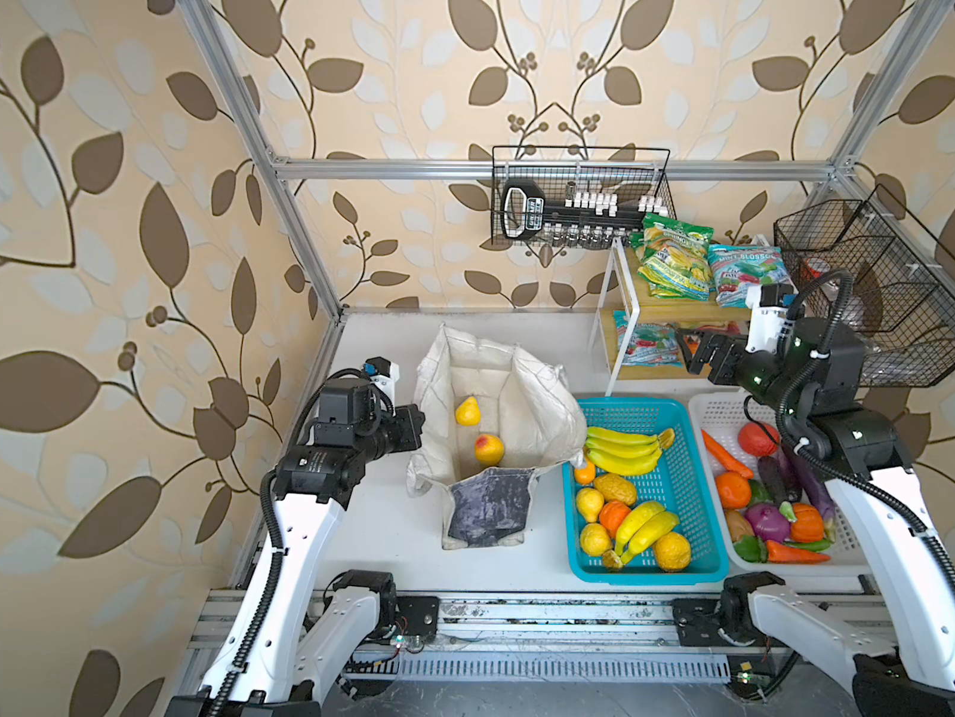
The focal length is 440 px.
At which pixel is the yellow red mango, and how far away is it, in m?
(489, 449), 0.906 m
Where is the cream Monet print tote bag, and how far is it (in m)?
(534, 406), 0.847 m
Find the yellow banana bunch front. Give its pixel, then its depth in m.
(644, 524), 0.786 m
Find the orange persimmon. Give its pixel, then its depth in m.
(613, 514), 0.814 m
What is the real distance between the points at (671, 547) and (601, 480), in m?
0.171
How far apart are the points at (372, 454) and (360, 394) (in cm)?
9.1
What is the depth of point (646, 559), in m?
0.823
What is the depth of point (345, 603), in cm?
60.8
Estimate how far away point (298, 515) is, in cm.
46.3
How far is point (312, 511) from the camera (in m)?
0.471
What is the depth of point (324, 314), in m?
1.243
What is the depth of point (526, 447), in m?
0.908
